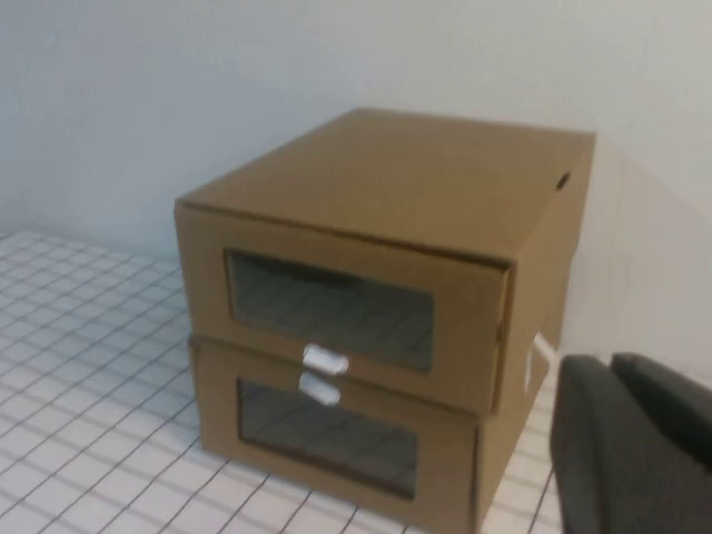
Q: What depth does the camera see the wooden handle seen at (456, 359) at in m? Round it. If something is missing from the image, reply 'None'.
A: None
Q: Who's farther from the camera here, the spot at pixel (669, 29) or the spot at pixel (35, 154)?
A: the spot at pixel (35, 154)
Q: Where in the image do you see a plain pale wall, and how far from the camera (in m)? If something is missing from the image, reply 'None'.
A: (168, 90), 0.94 m
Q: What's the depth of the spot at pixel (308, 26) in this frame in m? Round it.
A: roughly 0.80 m
